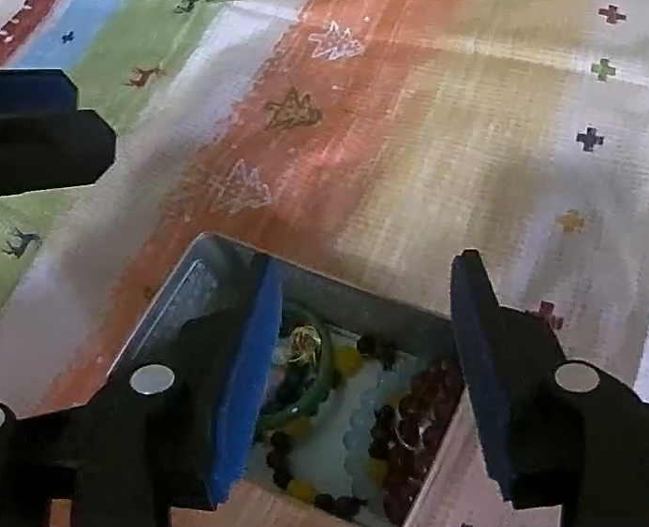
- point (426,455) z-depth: 25.5 centimetres.
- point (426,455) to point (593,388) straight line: 19.2 centimetres.
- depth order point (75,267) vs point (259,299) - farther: Point (75,267).
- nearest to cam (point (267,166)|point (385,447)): Point (385,447).
